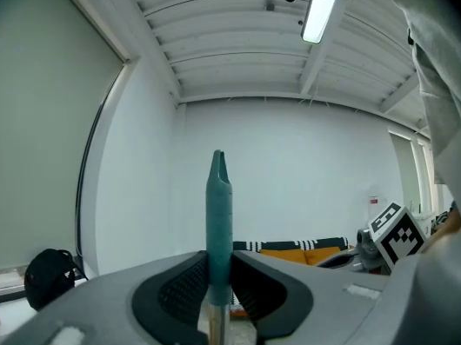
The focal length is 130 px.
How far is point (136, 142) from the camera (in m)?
1.106
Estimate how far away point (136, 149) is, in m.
1.099
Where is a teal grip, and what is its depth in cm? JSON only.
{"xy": [219, 189], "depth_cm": 9.3}
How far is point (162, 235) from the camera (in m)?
1.492
